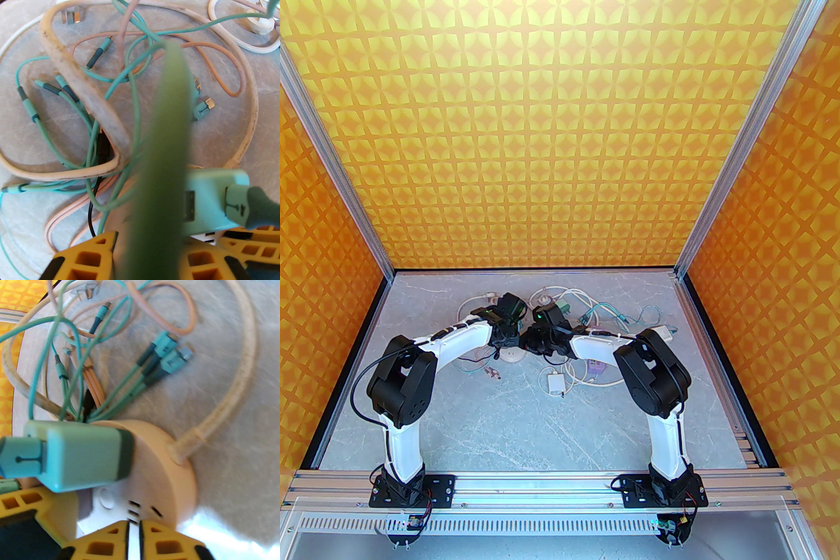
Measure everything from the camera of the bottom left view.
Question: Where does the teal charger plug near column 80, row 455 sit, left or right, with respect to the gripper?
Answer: left

